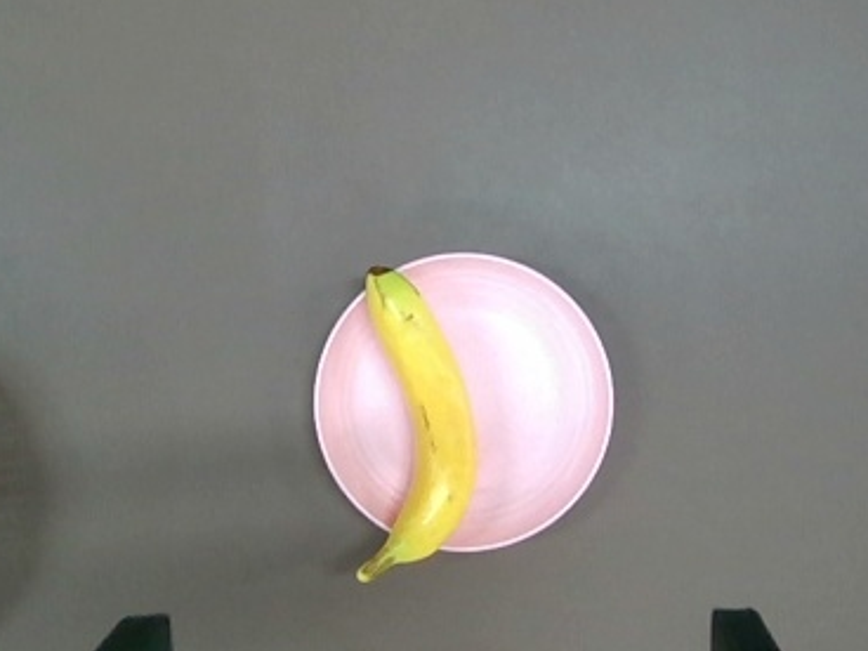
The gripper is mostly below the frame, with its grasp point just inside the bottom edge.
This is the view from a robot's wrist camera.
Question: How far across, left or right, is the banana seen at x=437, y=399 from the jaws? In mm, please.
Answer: 28 to the left

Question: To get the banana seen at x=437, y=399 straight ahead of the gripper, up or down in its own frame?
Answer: down

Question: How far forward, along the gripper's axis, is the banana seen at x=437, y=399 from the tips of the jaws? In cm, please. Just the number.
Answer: 42.3

